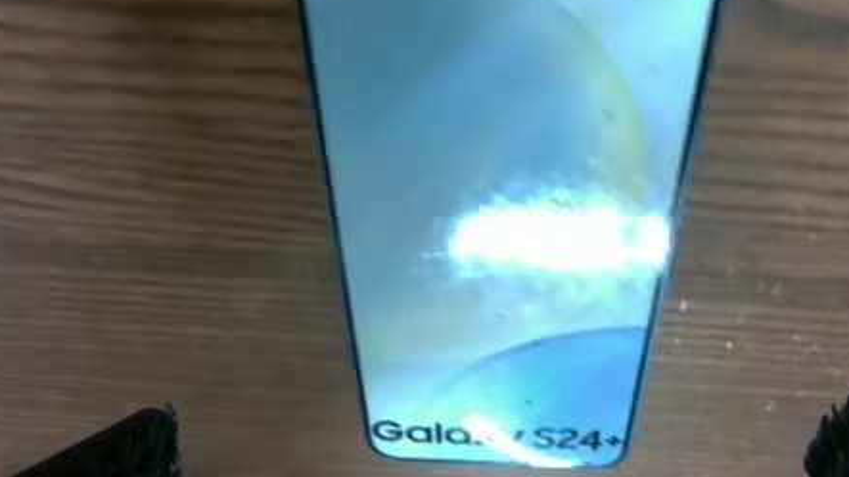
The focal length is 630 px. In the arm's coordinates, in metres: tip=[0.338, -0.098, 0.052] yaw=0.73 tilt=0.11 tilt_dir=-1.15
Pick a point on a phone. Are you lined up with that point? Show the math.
Phone: pixel (499, 169)
Spot straight below the gripper: (485, 257)
Gap right in the picture ≈ 0.002 m
Gap up in the picture ≈ 0.022 m
Picture right, in the arm's axes = (cos(yaw), sin(yaw)) = (cos(0.73), sin(0.73)) = (0.745, 0.667)
Picture up, in the arm's axes = (-sin(yaw), cos(yaw)) = (-0.667, 0.745)
Move = gap right · picture right + gap up · picture up = 0.002 · (0.745, 0.667) + 0.022 · (-0.667, 0.745) = (-0.013, 0.018) m
New position = tip + move = (0.338, -0.098) + (-0.013, 0.018) = (0.325, -0.080) m
Distance to move = √((-0.013)² + 0.018²) = 0.022 m
Lined up (within 0.02 m)? 0.022 ≥ 0.02, so no
